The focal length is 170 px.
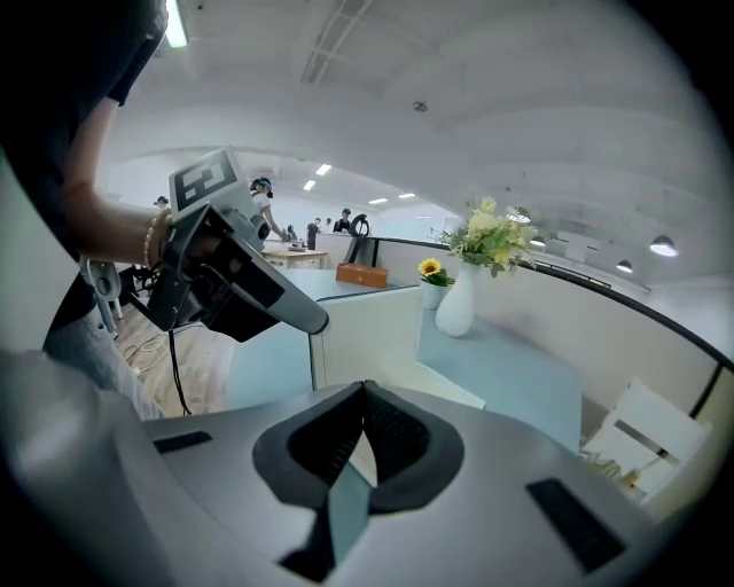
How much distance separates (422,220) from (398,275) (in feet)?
15.805

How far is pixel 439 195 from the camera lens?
315.4 centimetres

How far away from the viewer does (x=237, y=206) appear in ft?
0.384

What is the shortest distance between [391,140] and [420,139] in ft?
1.793

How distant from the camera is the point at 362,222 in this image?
1.199m

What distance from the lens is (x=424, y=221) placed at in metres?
4.998

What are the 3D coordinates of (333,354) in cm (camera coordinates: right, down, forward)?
(-2.8, 5.0, 14.3)

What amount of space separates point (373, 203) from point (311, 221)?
1982 mm

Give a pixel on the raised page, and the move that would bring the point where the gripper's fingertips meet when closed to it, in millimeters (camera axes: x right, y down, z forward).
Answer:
(368,334), offset (10, -18, 52)

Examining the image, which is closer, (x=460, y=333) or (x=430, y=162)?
(x=460, y=333)

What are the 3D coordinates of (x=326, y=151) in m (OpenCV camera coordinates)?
(-0.572, -2.118, 2.047)

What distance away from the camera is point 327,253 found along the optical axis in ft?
7.182

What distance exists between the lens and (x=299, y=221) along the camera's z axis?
185.68 inches

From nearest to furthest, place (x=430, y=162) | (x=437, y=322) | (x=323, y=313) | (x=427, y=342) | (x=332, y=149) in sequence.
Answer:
(x=323, y=313) < (x=427, y=342) < (x=437, y=322) < (x=332, y=149) < (x=430, y=162)

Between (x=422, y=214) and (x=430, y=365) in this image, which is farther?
(x=422, y=214)

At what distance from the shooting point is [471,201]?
0.353m

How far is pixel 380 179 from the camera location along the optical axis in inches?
103.34
